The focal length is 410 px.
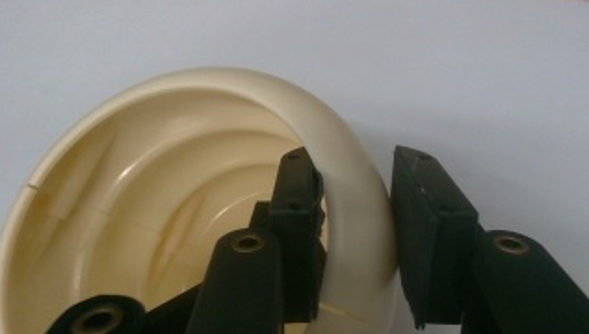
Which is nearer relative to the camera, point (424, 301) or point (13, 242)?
point (424, 301)

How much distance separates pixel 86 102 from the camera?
27.8 centimetres

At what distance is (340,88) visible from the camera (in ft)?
0.74

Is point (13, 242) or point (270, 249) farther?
point (13, 242)

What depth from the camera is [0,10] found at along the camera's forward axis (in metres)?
0.36

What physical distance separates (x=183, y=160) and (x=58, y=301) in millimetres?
48

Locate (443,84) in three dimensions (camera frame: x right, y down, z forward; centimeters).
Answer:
(7.9, -4.4, 21.0)

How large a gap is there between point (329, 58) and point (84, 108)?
6.59 inches

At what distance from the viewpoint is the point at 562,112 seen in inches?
7.33

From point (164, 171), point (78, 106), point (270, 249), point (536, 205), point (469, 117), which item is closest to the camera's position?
point (270, 249)

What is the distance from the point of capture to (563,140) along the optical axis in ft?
0.59

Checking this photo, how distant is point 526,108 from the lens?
19.2cm

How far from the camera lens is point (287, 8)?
0.872 ft

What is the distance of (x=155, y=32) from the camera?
291 millimetres

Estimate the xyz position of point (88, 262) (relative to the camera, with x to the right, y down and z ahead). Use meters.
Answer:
(-0.054, 0.025, 0.108)

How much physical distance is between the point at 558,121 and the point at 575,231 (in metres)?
0.05

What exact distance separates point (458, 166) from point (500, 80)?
0.05 m

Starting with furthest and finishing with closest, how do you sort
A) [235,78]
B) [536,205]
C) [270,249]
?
[536,205]
[235,78]
[270,249]

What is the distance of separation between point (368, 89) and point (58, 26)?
0.26 m

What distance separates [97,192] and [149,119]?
0.02 m

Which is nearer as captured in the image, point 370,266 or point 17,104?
point 370,266

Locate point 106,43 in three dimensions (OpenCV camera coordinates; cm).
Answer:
(-13.7, -9.1, 30.0)

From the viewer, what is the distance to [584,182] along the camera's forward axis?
0.558 feet
